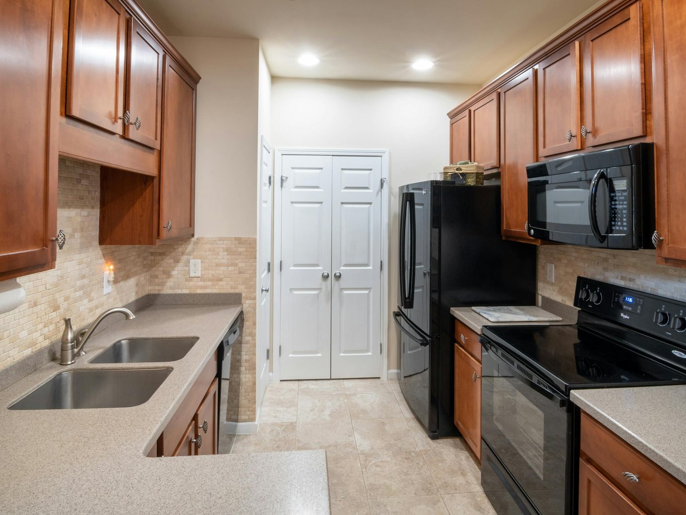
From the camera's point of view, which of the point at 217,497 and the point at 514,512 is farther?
the point at 514,512

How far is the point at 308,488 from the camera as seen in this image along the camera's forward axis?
0.88 m

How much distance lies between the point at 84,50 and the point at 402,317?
262 cm

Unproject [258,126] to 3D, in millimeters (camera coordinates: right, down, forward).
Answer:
(-554, -859, 2588)

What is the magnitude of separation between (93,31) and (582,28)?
79.3 inches

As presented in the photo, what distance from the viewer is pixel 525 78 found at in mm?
2251

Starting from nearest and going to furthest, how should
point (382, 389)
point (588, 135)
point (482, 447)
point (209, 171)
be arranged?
1. point (588, 135)
2. point (482, 447)
3. point (209, 171)
4. point (382, 389)

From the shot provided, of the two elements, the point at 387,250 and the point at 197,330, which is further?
the point at 387,250

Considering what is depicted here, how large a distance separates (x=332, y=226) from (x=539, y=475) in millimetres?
2366

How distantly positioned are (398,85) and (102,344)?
300cm

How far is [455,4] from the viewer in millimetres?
2203

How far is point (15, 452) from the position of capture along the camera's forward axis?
0.98 metres

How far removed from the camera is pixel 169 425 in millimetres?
1284

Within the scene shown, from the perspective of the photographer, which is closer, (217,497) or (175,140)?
(217,497)

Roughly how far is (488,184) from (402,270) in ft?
2.98

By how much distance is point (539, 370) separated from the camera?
157 cm

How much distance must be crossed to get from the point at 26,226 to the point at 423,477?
2195 mm

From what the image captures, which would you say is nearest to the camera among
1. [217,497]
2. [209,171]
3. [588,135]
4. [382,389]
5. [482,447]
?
[217,497]

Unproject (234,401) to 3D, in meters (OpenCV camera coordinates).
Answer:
(-0.72, 0.96, 2.63)

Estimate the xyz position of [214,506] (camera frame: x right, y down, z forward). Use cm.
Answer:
(-27, 51, 81)

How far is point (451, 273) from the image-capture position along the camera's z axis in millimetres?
2574

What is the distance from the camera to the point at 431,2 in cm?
218

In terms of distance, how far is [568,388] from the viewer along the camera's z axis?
1.39 meters
